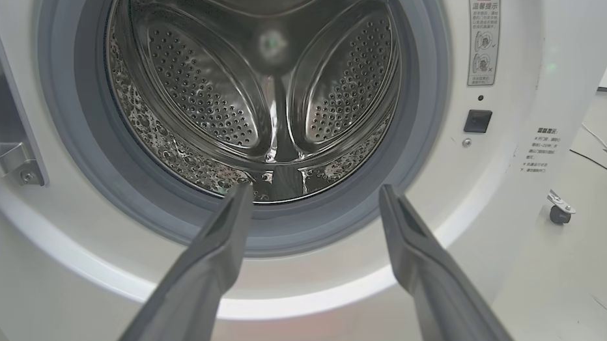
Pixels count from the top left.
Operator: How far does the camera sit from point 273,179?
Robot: Approximately 35.4 centimetres.
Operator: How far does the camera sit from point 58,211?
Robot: Approximately 31.7 centimetres.
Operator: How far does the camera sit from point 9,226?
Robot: Approximately 31.4 centimetres.
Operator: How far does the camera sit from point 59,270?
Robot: Approximately 34.6 centimetres.
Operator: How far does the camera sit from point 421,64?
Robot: Approximately 25.3 centimetres.
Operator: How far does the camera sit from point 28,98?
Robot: Approximately 26.3 centimetres.
